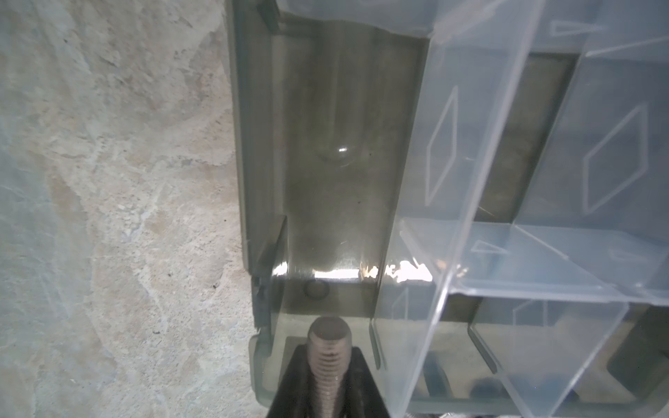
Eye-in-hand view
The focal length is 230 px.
pixel (558, 101) depth from viewpoint	104 millimeters
pixel (87, 107) vs pixel (119, 249) closest	pixel (87, 107)
pixel (216, 41) depth	97 millimeters
pixel (135, 37) z-depth	96 millimeters
d(pixel (558, 101), pixel (221, 147))	156 millimeters
